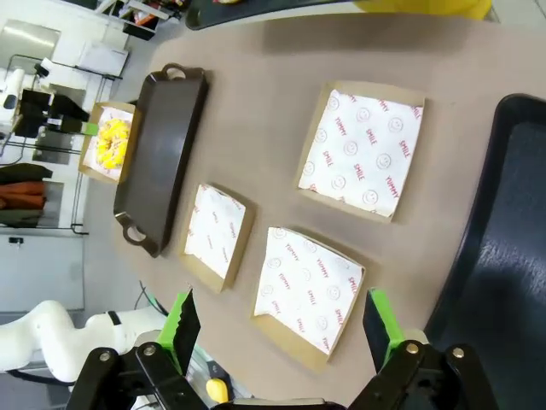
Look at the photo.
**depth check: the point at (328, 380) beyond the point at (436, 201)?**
Yes.

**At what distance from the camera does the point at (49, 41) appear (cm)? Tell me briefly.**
The z-distance from the camera to the point at (49, 41) is 261.3 cm.

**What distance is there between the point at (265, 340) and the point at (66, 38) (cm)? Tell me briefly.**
distance from the point at (265, 340) to the point at (66, 38) is roughly 414.5 cm

